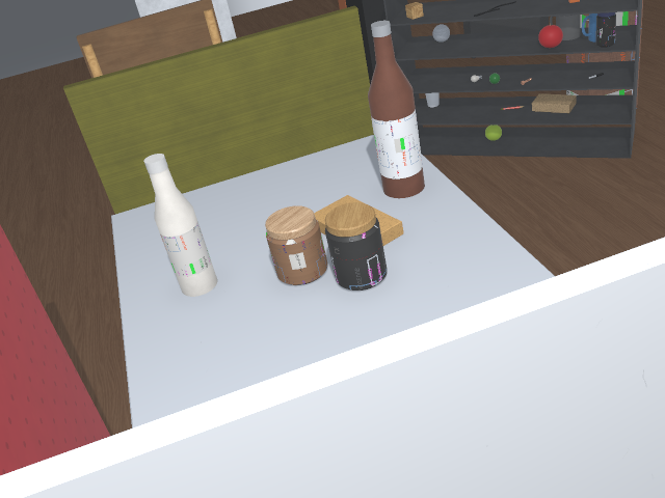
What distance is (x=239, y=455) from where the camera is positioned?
366mm

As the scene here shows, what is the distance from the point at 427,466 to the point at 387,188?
2.876 feet

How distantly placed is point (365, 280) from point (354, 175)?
37.2 cm

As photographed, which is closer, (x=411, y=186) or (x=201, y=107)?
(x=411, y=186)

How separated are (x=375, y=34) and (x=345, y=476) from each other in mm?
862

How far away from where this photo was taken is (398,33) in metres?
2.746

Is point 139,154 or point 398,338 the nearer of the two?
point 398,338

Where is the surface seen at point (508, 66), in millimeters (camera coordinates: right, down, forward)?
(698, -722, 2798)

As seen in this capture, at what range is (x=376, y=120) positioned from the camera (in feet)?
3.894

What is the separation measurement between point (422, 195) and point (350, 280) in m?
0.286

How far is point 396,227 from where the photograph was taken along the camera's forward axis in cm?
114.1

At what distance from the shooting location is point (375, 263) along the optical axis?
1.030 metres

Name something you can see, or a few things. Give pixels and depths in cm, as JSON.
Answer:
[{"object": "jar", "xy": [355, 246], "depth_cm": 100.2}, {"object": "bottle", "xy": [394, 120], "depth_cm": 117.2}]

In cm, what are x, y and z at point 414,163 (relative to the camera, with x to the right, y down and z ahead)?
(14.1, -14.9, 122.4)

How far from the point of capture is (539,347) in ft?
1.297

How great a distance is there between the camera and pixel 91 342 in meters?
2.253

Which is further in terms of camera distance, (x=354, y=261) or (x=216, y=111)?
(x=216, y=111)

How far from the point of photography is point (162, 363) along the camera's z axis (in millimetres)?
996
